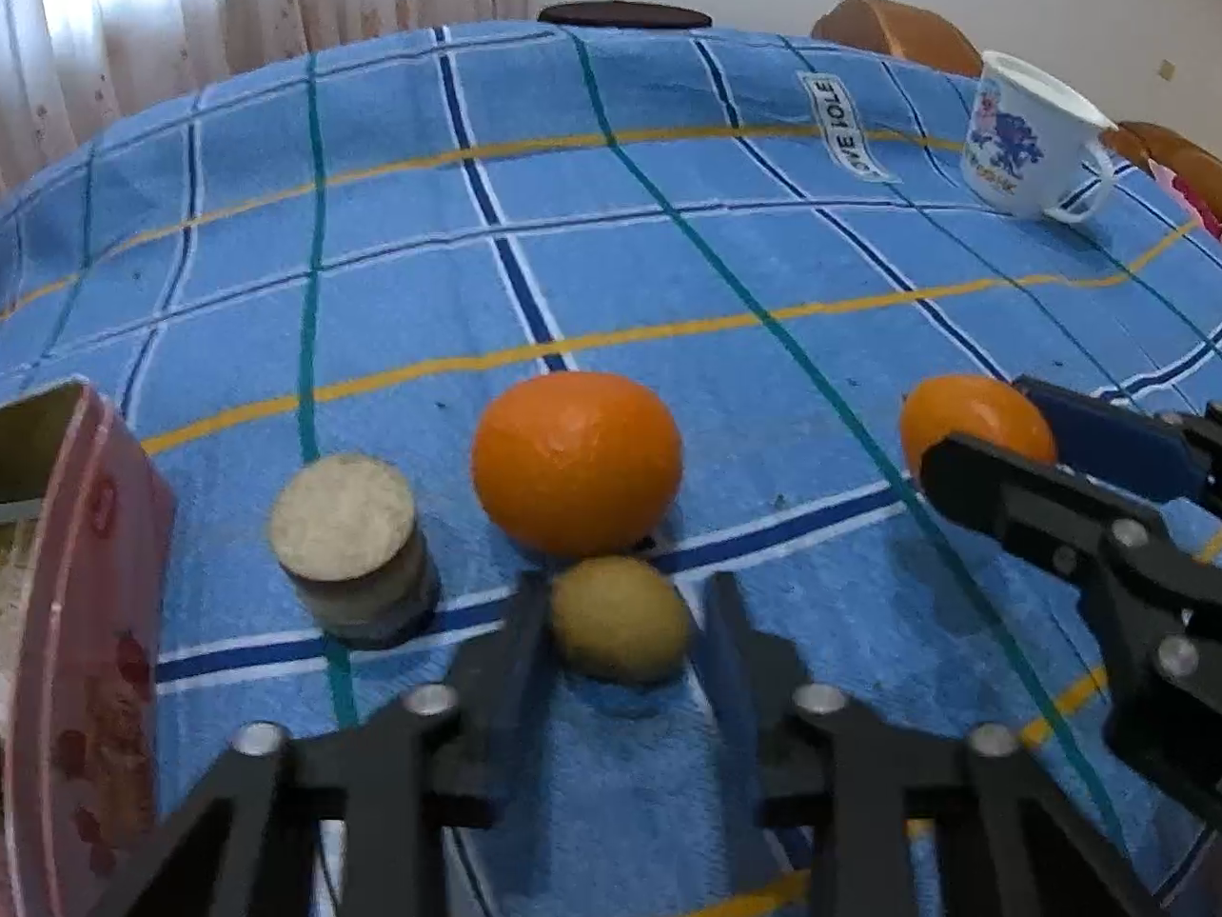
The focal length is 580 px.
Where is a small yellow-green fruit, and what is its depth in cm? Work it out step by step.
Location: (620, 619)
Edge pixels: (621, 556), (621, 685)
Apparent size = 685 - 556 = 129 px
True size ≈ 2.5 cm
Distance from the camera = focal length · true size / apparent size = 580 · 2.5 / 129 = 11.2 cm
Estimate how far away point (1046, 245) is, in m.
0.281
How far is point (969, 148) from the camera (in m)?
0.314
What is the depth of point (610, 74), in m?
0.279
